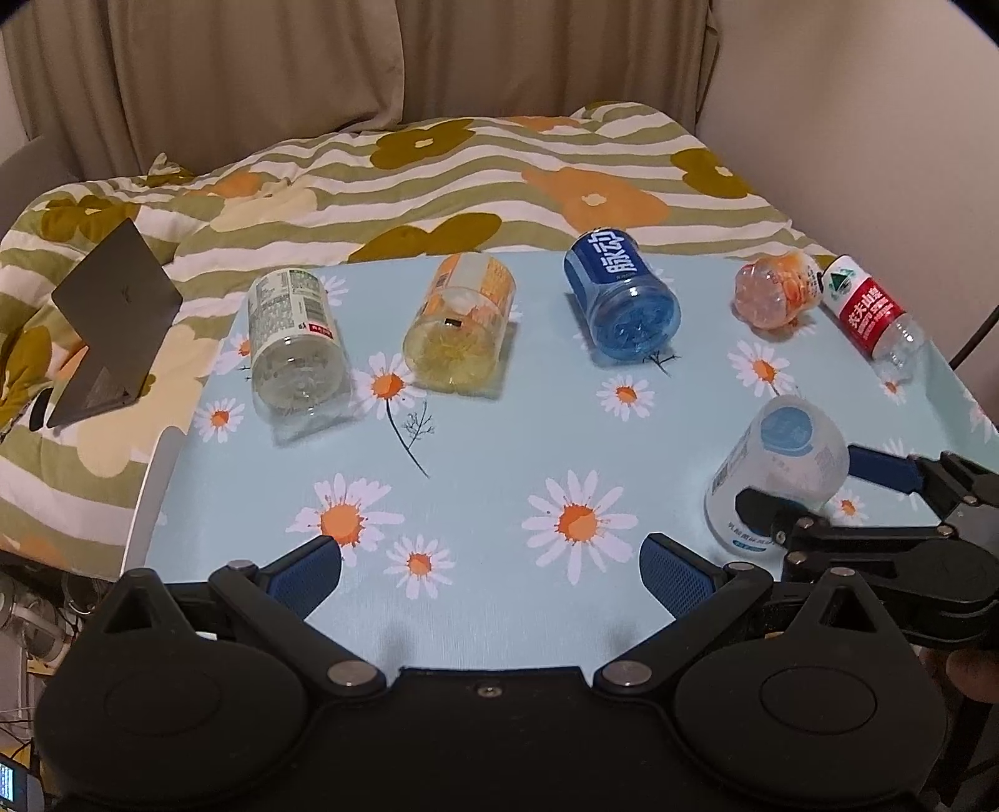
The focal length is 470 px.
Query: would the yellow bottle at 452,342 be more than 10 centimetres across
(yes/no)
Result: no
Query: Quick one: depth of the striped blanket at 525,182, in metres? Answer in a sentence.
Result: The estimated depth of the striped blanket at 525,182 from the camera is 0.773 metres.
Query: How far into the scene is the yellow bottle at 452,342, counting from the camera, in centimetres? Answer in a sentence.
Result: From the viewpoint of this photo, the yellow bottle at 452,342 is 26.8 centimetres away.
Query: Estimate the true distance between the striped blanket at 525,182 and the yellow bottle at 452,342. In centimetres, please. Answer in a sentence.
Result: A straight line from the striped blanket at 525,182 to the yellow bottle at 452,342 would be 65.8 centimetres long.
